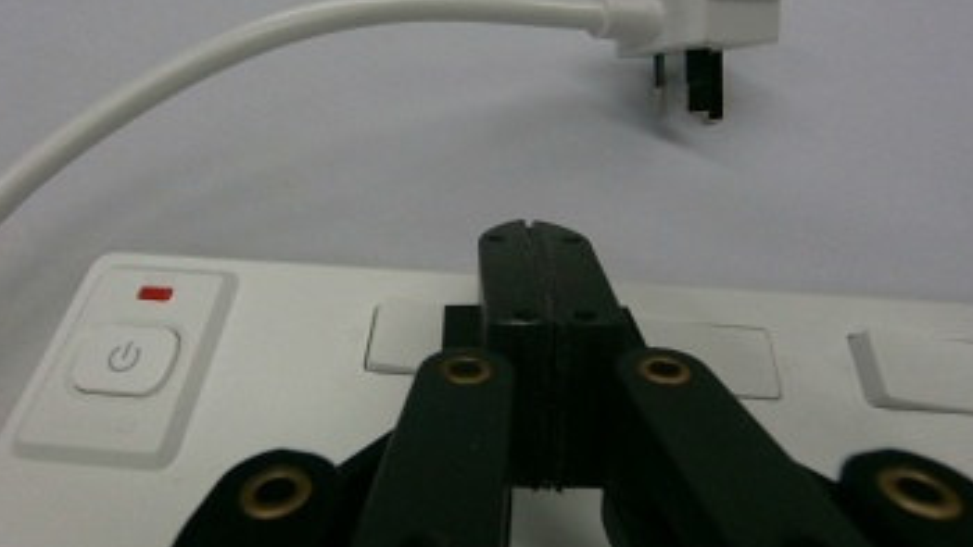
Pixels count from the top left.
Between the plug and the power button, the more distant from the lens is the plug.
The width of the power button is 1.8 cm.
